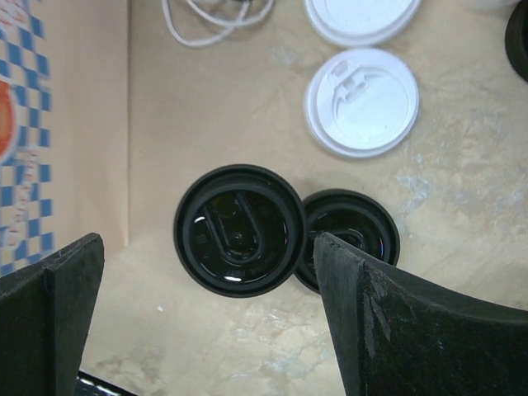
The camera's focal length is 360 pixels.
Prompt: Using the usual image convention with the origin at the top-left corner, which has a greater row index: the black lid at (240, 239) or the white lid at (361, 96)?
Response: the black lid

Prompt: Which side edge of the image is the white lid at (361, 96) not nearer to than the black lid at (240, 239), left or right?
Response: left

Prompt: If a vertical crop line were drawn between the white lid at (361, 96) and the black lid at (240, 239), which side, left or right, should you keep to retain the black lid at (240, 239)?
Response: left

